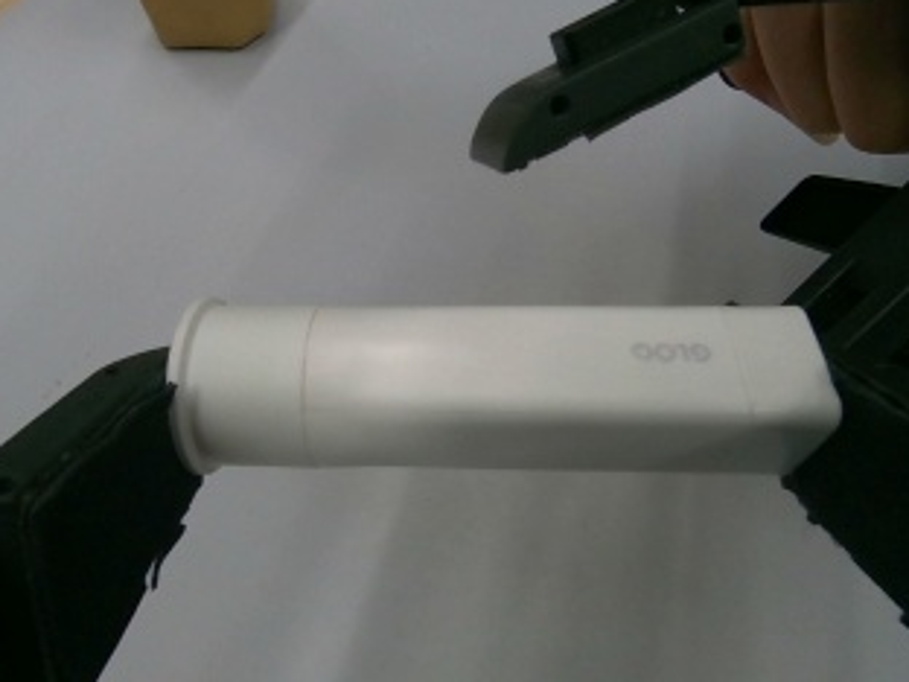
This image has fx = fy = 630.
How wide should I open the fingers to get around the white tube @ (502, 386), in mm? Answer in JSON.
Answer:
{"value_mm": 20}
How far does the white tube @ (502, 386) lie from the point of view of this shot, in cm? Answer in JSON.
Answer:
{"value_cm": 8}
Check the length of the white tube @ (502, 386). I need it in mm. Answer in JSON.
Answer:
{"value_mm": 79}
